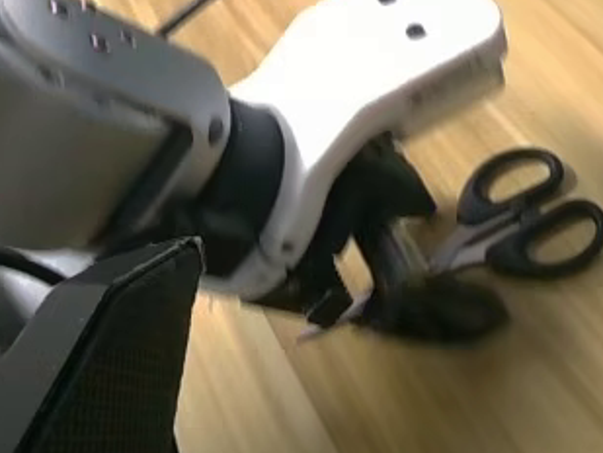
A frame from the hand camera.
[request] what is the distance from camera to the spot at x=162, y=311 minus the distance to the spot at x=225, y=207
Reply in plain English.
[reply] That's about -125 millimetres.
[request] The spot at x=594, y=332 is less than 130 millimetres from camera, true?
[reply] No.
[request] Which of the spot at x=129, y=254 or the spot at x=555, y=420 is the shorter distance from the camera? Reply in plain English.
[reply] The spot at x=129, y=254 is the nearer one.
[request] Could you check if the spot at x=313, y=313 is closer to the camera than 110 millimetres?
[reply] No.
